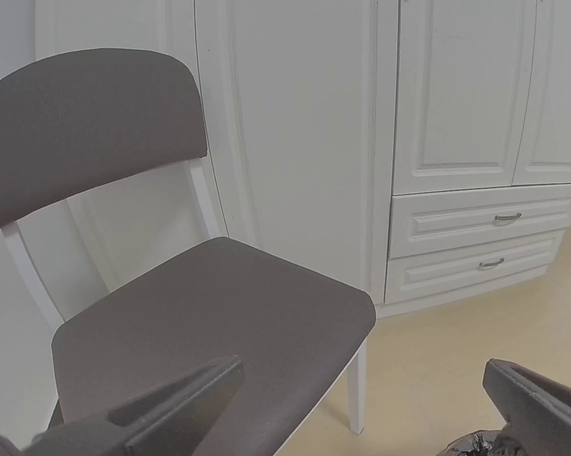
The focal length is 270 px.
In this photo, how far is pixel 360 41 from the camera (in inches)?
17.85

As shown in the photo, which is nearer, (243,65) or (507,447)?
(507,447)

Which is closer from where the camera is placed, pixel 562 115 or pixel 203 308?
pixel 203 308

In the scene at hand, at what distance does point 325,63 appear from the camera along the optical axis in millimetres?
478

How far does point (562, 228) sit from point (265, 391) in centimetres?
113.8

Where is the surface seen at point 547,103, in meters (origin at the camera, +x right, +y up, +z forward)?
(0.705, 0.372, 0.470)

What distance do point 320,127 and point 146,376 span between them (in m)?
0.512

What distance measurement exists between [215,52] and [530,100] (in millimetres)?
782

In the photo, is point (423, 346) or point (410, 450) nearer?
point (410, 450)

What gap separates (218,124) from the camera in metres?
0.533

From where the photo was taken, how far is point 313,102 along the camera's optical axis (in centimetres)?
51.4

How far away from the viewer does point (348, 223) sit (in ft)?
2.110

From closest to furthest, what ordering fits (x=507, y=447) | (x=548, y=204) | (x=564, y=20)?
1. (x=507, y=447)
2. (x=564, y=20)
3. (x=548, y=204)

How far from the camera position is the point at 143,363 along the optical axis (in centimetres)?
29.0

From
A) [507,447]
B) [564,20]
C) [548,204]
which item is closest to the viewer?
[507,447]

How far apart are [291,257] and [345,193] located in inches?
8.45

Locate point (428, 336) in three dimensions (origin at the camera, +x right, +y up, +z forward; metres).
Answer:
(0.434, -0.347, 0.717)

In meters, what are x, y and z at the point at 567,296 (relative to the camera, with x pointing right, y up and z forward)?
(1.100, -0.284, 0.655)

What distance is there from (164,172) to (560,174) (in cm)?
115.1

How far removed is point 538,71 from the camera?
433 millimetres

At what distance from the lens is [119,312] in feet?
1.237

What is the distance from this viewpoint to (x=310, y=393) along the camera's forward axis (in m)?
0.238

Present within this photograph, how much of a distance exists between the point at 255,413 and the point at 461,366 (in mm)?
675
